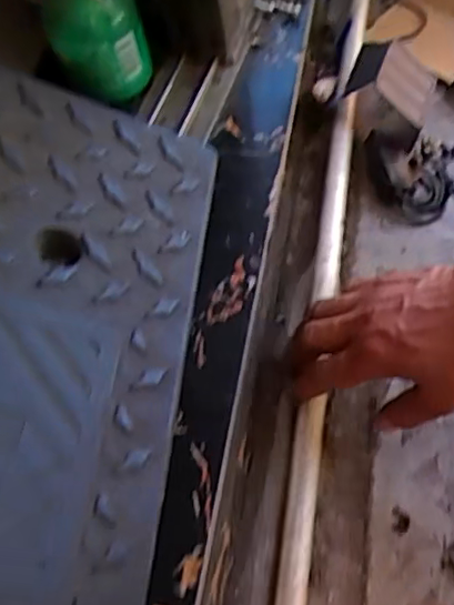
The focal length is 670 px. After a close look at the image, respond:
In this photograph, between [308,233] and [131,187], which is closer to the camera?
[131,187]

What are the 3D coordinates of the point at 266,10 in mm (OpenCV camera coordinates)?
(42, -302, 713)

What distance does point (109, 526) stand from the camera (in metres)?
0.400

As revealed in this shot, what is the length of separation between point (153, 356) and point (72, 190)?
0.472ft

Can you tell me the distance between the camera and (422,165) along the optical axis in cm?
63.6

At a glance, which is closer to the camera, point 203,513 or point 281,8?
point 203,513

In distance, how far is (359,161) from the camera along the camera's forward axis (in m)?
0.673

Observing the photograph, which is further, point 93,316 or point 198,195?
point 198,195

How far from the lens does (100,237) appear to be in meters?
0.502

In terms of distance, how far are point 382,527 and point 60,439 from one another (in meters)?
0.236

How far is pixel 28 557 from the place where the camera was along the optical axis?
1.241 feet

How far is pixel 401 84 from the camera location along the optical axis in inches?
25.73

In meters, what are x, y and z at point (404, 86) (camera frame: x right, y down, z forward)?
(0.174, -0.211, 0.657)

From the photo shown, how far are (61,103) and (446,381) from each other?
0.364 metres

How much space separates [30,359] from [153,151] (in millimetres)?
211

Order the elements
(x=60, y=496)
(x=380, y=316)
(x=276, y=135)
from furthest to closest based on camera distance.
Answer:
(x=276, y=135) → (x=380, y=316) → (x=60, y=496)

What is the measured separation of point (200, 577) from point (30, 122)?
35.3 cm

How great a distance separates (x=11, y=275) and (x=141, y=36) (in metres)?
0.306

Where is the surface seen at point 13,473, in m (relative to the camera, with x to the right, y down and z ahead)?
(-0.127, 0.102, 0.403)

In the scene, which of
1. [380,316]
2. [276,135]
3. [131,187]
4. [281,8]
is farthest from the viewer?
[281,8]

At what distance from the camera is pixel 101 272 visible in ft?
1.589

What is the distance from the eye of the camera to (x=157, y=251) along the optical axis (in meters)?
0.516

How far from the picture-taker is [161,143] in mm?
568
